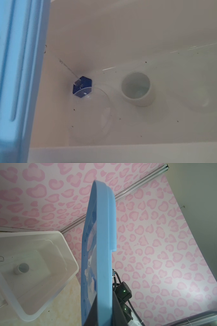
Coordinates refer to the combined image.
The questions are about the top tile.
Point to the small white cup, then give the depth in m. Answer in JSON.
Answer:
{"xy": [136, 90], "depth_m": 0.363}

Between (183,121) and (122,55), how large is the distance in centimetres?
13.2

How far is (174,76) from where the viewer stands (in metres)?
0.381

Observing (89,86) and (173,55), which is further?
(89,86)

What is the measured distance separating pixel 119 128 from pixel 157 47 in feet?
0.447

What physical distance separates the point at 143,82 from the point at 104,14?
109 mm

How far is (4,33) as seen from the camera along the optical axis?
0.094m

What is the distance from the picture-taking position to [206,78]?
1.189 feet

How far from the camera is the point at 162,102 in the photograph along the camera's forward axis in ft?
1.210

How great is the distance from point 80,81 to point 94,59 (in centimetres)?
5.2

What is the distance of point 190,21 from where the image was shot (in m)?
0.355

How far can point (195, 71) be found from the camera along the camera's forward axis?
373mm

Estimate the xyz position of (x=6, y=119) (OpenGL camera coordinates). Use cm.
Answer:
(-4.5, -1.7, -9.1)

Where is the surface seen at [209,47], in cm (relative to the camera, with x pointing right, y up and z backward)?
(13.4, 4.9, -38.2)

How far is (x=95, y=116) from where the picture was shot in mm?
399

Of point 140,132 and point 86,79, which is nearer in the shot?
point 140,132

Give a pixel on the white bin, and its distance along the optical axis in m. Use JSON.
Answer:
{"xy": [187, 153], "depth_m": 0.156}

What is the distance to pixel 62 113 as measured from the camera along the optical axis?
40.6 centimetres

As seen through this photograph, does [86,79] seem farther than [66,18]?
Yes
